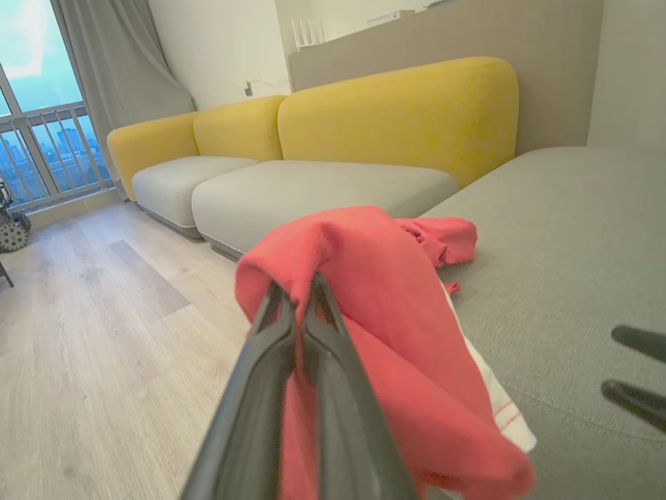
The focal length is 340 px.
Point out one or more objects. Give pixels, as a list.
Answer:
- held garment [394, 312]

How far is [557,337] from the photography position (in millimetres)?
426

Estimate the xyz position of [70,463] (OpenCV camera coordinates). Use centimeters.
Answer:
(-61.6, 50.5, 73.9)

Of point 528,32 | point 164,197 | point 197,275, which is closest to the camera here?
point 528,32

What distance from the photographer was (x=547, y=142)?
1.238 metres

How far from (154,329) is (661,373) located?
129.6 cm

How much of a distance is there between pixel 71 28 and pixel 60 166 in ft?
4.022

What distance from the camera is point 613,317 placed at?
1.404 feet

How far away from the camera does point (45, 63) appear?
106.67 inches

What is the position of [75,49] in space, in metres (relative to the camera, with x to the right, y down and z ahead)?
(-2.229, -1.738, 2.639)

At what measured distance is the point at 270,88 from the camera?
7.480 ft

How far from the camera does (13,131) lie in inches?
106.04

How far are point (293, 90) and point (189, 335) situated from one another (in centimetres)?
165.0

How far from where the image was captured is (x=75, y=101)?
293.1cm

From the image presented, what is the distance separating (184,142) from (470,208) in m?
2.547

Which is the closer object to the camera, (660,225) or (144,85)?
(660,225)

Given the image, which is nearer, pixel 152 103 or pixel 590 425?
pixel 590 425

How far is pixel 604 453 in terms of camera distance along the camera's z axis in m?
0.351
